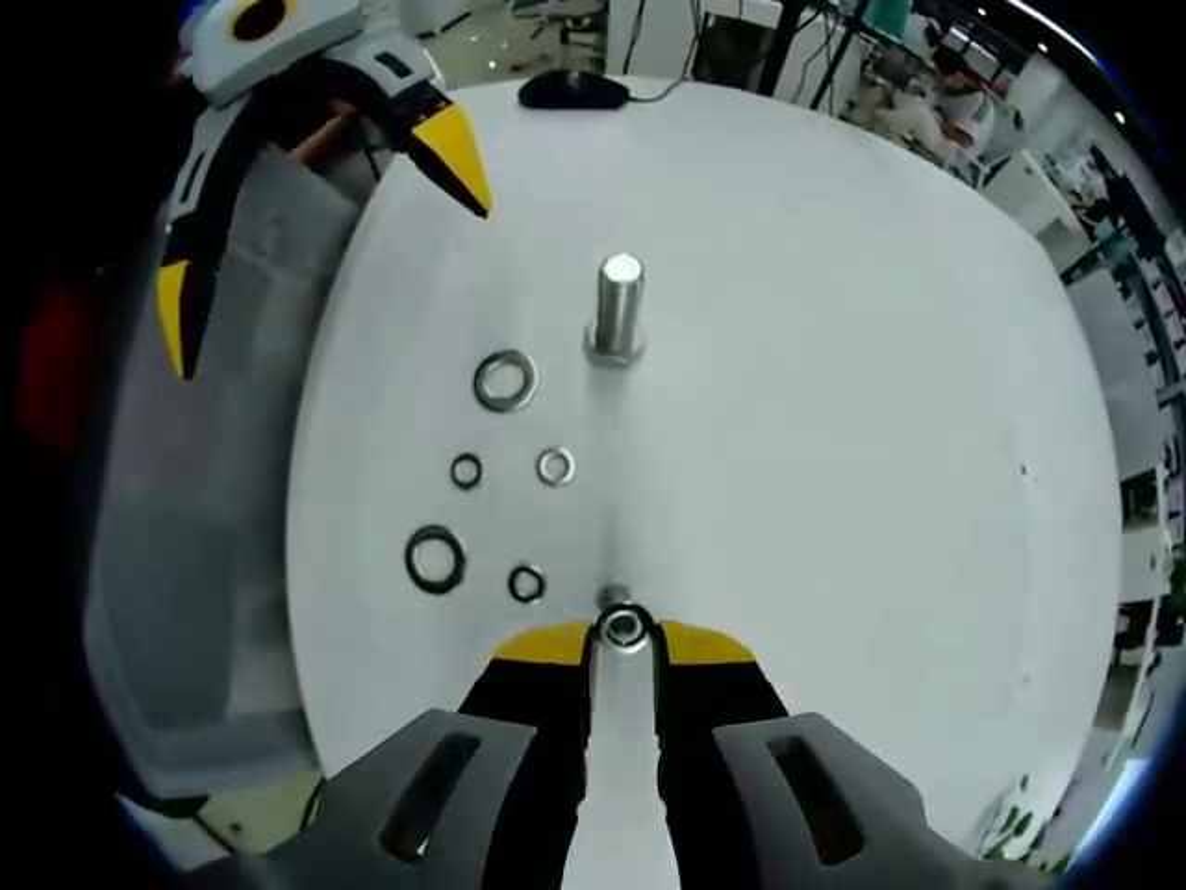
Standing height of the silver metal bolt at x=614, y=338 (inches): 2.6
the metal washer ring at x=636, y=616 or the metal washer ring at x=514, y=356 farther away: metal washer ring at x=514, y=356
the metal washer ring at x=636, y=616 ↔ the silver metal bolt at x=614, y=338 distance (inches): 5.0
